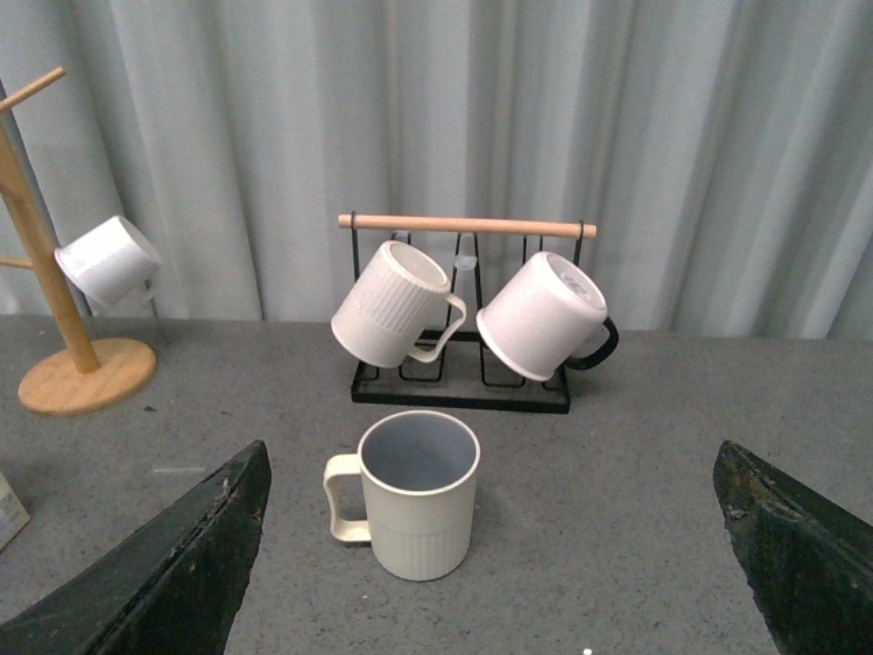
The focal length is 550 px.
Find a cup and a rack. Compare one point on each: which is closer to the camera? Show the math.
Cup: pixel (416, 460), depth ≈ 42.9 cm
Rack: pixel (468, 378), depth ≈ 60.4 cm
Compare the depths: 42.9 < 60.4
Closer: cup
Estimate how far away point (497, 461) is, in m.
0.496
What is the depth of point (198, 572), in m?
0.074
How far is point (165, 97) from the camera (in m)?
0.553
